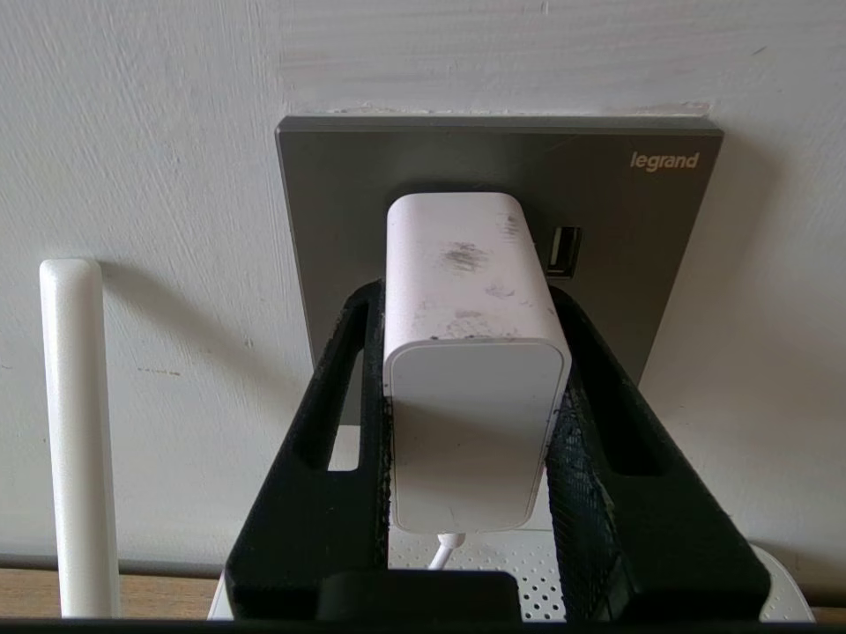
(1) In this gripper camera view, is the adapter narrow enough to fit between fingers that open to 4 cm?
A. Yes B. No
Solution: A.
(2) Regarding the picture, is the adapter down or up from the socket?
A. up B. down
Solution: B.
